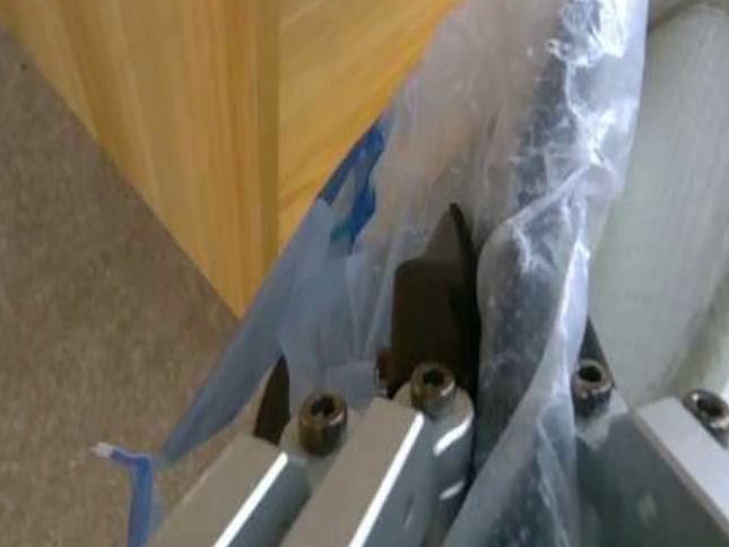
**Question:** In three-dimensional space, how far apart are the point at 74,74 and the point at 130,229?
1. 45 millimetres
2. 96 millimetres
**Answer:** 2. 96 millimetres

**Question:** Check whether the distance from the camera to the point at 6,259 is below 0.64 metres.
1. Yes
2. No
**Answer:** 1. Yes

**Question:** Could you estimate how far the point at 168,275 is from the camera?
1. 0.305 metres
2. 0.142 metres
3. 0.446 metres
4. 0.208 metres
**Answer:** 3. 0.446 metres

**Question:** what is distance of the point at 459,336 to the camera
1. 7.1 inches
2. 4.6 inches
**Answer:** 2. 4.6 inches

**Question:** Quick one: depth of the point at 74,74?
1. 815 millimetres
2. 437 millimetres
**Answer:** 2. 437 millimetres

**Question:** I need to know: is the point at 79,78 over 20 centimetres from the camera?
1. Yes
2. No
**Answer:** 1. Yes

